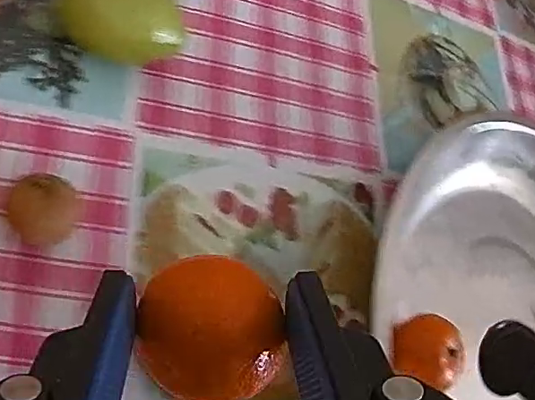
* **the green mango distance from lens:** 0.207 metres
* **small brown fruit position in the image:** (x=42, y=210)
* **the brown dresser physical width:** Not in frame
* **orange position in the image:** (x=208, y=339)
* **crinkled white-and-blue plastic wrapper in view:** No
